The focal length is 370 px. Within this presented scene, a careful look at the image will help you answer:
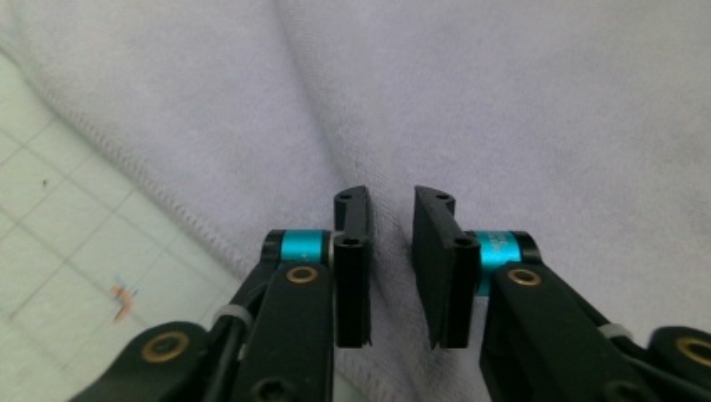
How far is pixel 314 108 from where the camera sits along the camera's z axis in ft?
0.410

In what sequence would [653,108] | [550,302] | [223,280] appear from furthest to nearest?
1. [653,108]
2. [223,280]
3. [550,302]

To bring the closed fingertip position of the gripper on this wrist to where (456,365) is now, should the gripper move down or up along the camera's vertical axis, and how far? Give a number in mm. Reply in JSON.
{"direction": "down", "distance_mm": 31}

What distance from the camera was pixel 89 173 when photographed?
4.92 inches

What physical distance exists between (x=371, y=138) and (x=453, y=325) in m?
0.063

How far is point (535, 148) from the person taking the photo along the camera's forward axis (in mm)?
122

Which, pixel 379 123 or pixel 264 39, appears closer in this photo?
pixel 379 123

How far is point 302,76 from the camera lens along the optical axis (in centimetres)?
13.3

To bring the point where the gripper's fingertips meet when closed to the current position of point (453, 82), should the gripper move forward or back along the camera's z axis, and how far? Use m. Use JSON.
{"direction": "forward", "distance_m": 0.025}

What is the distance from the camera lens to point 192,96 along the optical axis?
12.8cm

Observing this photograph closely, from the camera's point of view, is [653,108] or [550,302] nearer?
[550,302]

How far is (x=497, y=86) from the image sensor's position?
0.452 ft

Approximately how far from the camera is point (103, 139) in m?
0.128

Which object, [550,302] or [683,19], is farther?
[683,19]

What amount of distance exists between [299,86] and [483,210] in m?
0.077

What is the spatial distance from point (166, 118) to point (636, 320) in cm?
14.9

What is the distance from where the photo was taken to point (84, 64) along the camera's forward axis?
0.428 feet

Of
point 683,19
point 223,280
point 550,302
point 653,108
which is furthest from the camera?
point 683,19

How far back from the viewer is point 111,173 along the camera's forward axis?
0.125 m

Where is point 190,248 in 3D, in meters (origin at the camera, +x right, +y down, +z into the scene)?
(-0.050, 0.014, 0.110)

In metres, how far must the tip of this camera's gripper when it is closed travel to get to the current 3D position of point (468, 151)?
0.037

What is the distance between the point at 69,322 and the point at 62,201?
0.041 m

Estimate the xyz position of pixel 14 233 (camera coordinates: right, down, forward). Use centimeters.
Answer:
(-11.0, 1.0, 11.6)

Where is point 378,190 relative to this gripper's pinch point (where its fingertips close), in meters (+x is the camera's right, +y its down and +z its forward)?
(-0.003, -0.011, -0.009)

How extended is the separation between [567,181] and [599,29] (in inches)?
3.56

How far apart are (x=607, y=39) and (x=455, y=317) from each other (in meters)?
0.150

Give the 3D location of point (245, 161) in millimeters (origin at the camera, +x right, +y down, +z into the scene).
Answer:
(-34, -12, 113)
